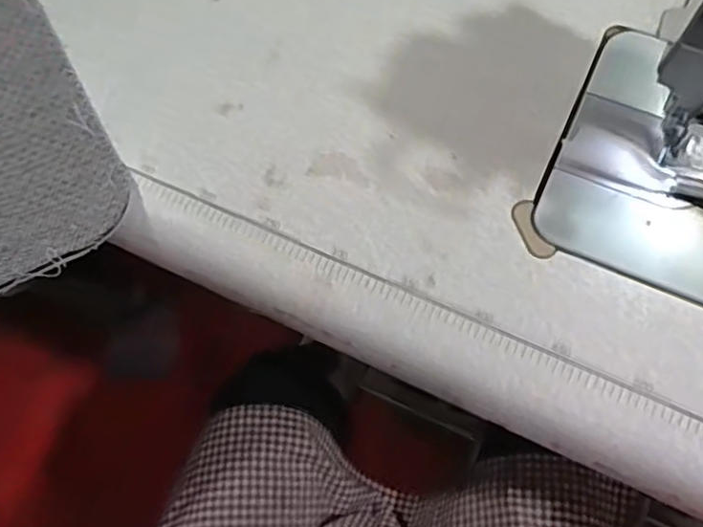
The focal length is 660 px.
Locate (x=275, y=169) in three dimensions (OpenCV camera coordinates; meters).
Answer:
(-0.052, -0.064, 0.453)

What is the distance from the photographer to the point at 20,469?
1133 millimetres

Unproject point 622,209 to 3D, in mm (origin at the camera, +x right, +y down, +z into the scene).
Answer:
(174, -34, 432)

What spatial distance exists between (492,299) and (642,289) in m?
0.092

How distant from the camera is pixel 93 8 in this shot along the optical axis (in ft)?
1.667

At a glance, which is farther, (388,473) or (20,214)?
(388,473)

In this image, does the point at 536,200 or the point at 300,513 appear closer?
the point at 536,200

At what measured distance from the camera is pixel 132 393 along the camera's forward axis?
1.210 metres

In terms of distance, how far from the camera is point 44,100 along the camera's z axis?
470 millimetres

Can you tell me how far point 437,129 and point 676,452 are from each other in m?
0.250

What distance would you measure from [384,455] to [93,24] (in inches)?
31.71

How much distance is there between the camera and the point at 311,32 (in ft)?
1.596

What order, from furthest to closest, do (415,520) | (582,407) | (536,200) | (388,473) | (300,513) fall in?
(388,473) → (415,520) → (300,513) → (536,200) → (582,407)

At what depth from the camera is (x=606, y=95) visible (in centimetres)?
46.1

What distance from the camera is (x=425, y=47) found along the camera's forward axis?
1.572 ft

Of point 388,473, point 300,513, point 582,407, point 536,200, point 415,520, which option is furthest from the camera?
point 388,473

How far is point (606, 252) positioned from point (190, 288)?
92.4cm

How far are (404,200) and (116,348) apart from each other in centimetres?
91.0

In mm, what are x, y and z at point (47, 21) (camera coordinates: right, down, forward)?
(-231, -183, 502)

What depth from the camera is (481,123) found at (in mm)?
458

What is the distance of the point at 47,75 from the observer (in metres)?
0.480

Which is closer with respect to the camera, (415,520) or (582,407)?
(582,407)

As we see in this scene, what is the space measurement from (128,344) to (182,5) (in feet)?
2.710
